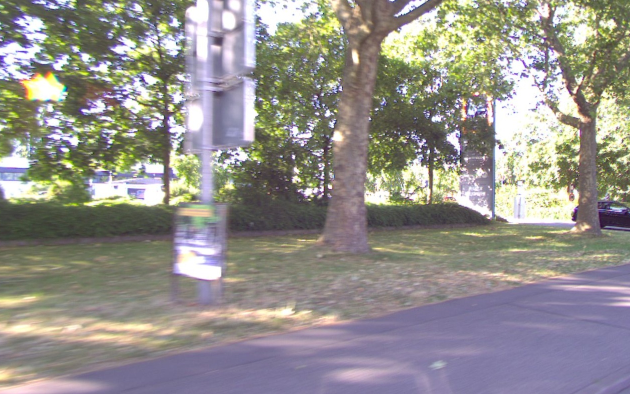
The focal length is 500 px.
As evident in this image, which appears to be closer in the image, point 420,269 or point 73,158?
point 420,269

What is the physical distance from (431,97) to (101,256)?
17.7 m

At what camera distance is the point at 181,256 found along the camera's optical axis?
6.34 metres

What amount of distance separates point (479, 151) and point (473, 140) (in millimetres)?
673

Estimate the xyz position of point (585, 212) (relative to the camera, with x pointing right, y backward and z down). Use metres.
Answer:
(10.97, -19.39, 0.62)

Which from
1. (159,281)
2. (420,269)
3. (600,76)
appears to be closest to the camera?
(159,281)

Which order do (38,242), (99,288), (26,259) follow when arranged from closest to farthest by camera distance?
(99,288), (26,259), (38,242)

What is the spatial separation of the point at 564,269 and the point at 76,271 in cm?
923

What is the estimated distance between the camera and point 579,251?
13.0 meters

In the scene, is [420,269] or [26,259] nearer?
[420,269]

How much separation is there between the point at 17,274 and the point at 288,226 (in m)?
10.6

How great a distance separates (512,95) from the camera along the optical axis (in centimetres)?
2502

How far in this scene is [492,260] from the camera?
10497mm

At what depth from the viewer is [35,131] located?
18.0m

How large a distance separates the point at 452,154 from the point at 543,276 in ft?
53.0

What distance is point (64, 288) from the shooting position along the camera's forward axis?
755 cm

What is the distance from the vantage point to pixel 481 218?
2624 cm

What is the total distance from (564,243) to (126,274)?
1386 cm

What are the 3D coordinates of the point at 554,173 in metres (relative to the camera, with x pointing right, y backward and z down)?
(17.44, -35.00, -1.63)

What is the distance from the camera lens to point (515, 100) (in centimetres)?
2502

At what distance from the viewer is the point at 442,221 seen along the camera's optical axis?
79.4ft

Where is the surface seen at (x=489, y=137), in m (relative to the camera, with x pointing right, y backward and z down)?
(8.78, -24.29, -2.88)

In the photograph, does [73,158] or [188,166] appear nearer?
[73,158]
